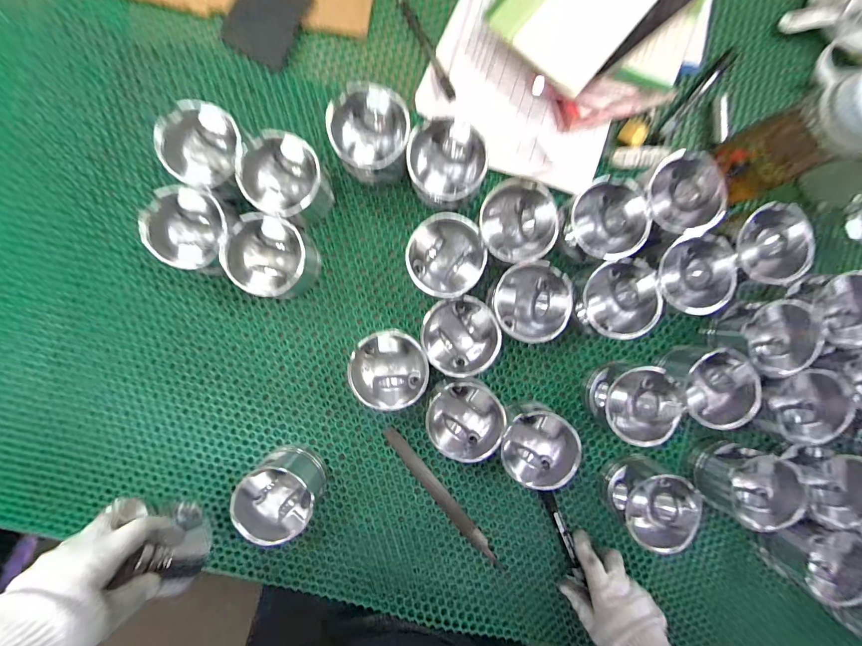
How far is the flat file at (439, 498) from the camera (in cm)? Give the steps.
Endpoints: (385, 428), (497, 564)
True span ≈ 22.9 cm
Span in the image = √((497 − 385)² + (564 − 428)²) = 176 px
Focal length ≈ 370 px
Distance from the camera = focal length × true span ÷ span in the image = 370 × 22.9 ÷ 176 = 48.1 cm
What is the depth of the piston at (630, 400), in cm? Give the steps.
Endpoints: (587, 405), (685, 405)
True span ≈ 11.9 cm
Span in the image = 685 − 587 = 98 px
Distance from the camera = focal length × true span ÷ span in the image = 370 × 11.9 ÷ 98 = 44.9 cm
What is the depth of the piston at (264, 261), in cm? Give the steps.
Endpoints: (218, 257), (320, 257)
True span ≈ 12.0 cm
Span in the image = 320 − 218 = 102 px
Distance from the camera = focal length × true span ÷ span in the image = 370 × 12.0 ÷ 102 = 43.5 cm
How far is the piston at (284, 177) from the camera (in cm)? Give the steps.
Endpoints: (236, 179), (329, 179)
True span ≈ 10.9 cm
Span in the image = 329 − 236 = 93 px
Distance from the camera = focal length × true span ÷ span in the image = 370 × 10.9 ÷ 93 = 43.4 cm
